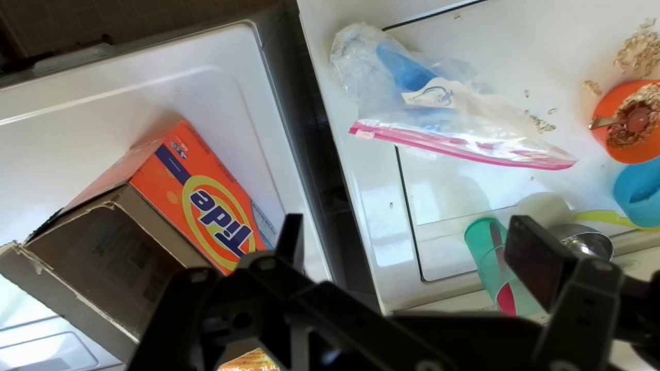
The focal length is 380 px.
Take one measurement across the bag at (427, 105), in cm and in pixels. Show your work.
True size ≈ 29.5 cm
Edges: (334, 69), (575, 162)
Size in the image = √((575 - 334)² + (162 - 69)²) = 258 px
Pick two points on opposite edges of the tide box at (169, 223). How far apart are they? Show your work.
True size ≈ 23.2 cm
Edges: (79, 298), (230, 174)
Size in the image = √((230 - 79)² + (298 - 174)²) = 195 px
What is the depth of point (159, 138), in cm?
46.6
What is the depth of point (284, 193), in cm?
57.5
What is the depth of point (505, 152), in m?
0.355
